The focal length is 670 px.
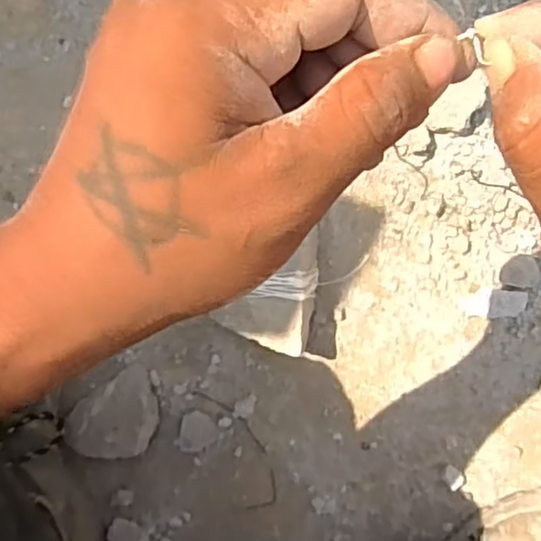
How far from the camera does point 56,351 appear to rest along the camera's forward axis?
16.5cm

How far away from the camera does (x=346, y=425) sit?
0.547 m

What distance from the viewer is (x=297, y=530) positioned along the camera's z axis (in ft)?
1.871

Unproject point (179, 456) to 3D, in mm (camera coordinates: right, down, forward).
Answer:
(-68, 147, 578)

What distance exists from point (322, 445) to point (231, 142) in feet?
1.448

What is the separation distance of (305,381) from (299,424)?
3.6 centimetres

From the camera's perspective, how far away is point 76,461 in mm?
589

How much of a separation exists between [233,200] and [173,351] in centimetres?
42.6

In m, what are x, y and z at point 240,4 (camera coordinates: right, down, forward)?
(-0.006, -0.059, 0.144)

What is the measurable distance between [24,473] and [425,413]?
29.3 centimetres

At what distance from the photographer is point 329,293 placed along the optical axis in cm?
52.9

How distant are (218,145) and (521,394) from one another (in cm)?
43.9

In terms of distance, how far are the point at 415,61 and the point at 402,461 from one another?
17.38 inches

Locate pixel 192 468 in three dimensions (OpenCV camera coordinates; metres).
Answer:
(-0.057, 0.156, 0.576)

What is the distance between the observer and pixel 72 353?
167 mm

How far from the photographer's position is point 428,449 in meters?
0.539

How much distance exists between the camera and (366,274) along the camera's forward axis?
0.522 metres

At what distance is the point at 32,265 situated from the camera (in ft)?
0.527
